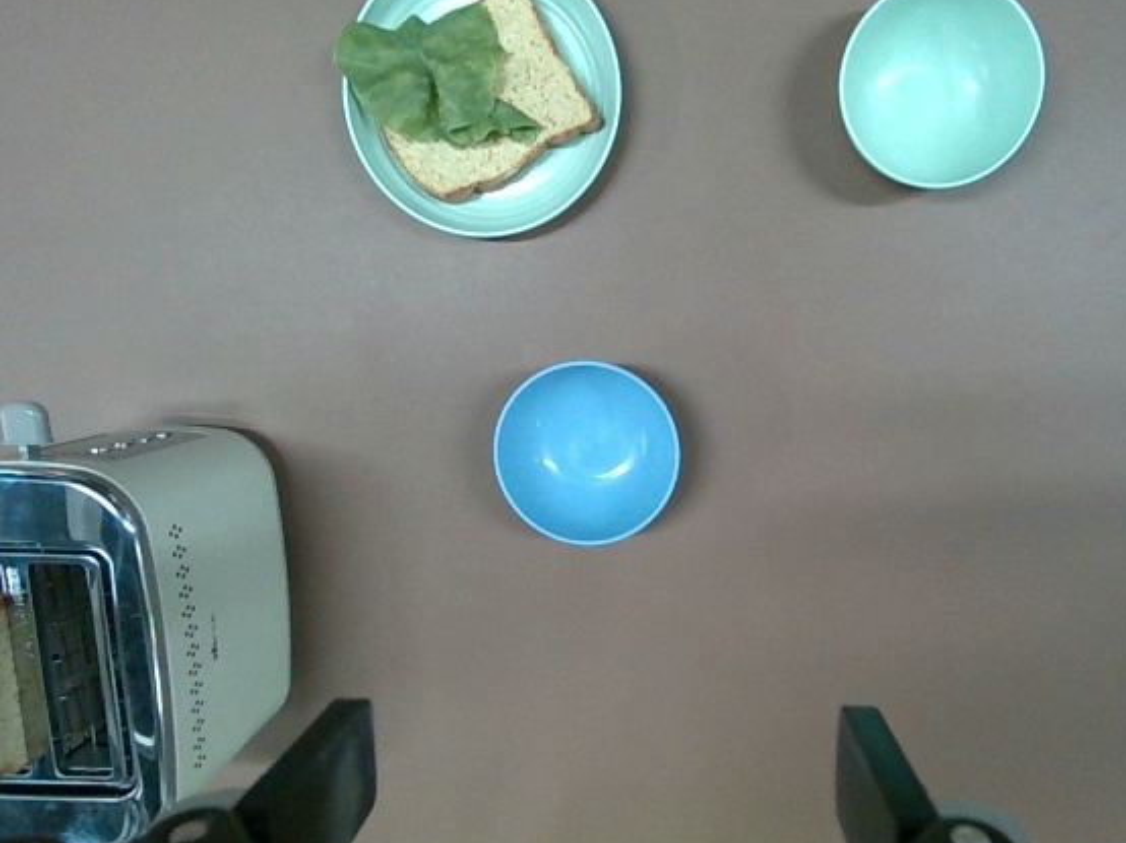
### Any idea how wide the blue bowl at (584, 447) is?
13.8 centimeters wide.

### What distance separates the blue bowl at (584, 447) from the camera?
Around 61.5 centimeters.

